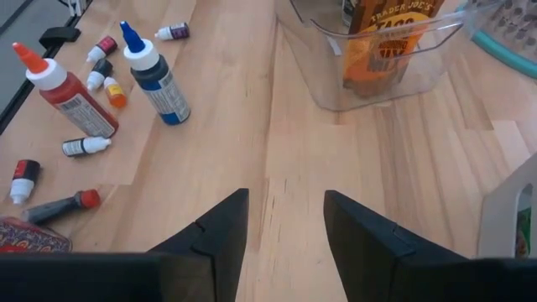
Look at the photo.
### Would cropping away the left half of the photo leave the white lid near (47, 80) in it?
no

### Suppose a robot labels objects in order along a horizontal pass, and the white lid gets a later label than the blue-capped bottle near (149, 70). Did it start at the right or left?
right

### If the image were mistakenly rotated 180 degrees, which side of centre would the blue-capped bottle near (149, 70) land on, left or right?
right

